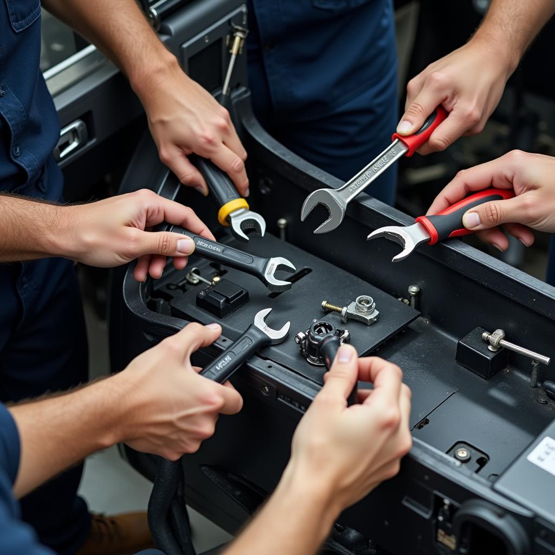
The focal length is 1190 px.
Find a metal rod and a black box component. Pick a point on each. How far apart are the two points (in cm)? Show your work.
Metal rod: pixel (525, 352), depth ~ 112.9 cm
Black box component: pixel (479, 355), depth ~ 114.8 cm
Gap across the image ~ 4.0 cm
Depth gap = 114.8 - 112.9 = 1.9 cm
Straight-line distance = sqrt(gap across the image**2 + depth gap**2) = sqrt(4.0**2 + 1.9**2) = 4.4 cm
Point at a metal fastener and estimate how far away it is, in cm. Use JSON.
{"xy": [502, 342], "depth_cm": 114.7}
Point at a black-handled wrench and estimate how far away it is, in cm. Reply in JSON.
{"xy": [241, 259], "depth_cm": 120.2}
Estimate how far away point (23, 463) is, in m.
1.007
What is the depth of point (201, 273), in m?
1.281
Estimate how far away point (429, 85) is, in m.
1.299
